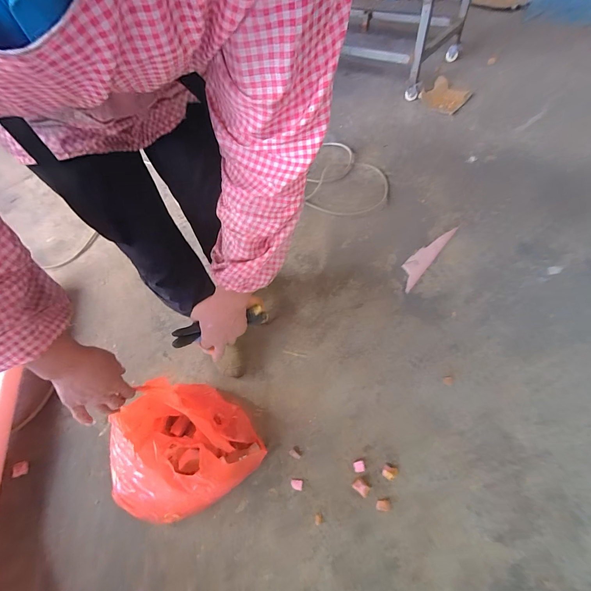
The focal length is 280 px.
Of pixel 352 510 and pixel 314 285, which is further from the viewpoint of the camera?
pixel 314 285

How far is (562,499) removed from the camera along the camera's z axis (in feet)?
2.134

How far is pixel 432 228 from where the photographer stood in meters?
1.120

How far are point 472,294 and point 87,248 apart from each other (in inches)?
59.42

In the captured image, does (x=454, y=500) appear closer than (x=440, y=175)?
Yes

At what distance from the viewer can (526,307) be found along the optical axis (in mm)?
874

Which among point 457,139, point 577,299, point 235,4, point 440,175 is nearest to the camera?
point 235,4

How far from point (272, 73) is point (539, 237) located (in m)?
1.308

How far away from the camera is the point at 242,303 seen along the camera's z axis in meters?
0.460

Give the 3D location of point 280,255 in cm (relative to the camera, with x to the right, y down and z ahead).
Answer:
(-2.3, -6.0, 42.4)

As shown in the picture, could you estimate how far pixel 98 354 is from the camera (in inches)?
17.12

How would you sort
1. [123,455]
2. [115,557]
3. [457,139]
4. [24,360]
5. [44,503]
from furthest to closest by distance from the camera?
[457,139] > [44,503] > [115,557] > [123,455] > [24,360]

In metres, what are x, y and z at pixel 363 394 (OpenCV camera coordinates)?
(0.193, 0.281, 0.801)

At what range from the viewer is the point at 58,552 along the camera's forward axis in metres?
0.658

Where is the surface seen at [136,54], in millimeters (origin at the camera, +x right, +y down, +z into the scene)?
(-118, -179, 210)

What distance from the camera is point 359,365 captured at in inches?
33.19

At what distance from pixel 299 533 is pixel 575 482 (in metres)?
0.664

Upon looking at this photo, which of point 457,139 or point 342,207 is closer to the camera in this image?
point 342,207

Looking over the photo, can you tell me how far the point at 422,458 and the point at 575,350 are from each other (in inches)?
20.40

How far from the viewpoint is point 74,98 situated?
0.235m

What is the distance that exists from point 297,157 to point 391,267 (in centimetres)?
81.7

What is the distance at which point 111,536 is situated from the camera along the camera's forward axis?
0.667m

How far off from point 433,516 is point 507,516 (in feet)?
0.518
